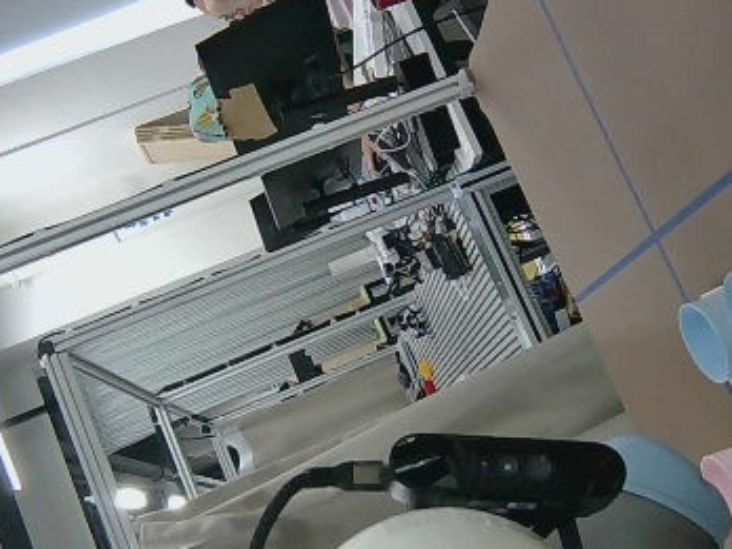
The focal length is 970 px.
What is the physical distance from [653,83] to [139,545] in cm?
142.3

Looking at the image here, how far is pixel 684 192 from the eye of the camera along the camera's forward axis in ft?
3.152

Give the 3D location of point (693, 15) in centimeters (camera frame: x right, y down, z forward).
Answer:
(27.8, -22.0, 81.8)

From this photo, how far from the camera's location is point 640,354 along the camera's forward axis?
1262 mm

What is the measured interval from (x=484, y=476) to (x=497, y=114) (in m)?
1.152

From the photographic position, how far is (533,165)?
1.398m

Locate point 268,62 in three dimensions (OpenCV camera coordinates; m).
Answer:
(-0.231, -0.505, 2.342)

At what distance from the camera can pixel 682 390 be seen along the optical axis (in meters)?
1.170

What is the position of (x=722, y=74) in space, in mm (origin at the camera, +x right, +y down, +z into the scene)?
(300, -168, 808)

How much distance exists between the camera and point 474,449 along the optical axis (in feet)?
1.219

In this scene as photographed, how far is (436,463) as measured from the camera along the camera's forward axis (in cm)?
36.4

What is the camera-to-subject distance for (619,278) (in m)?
1.234

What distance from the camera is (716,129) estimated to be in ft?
2.802

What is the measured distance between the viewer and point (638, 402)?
1.347 m
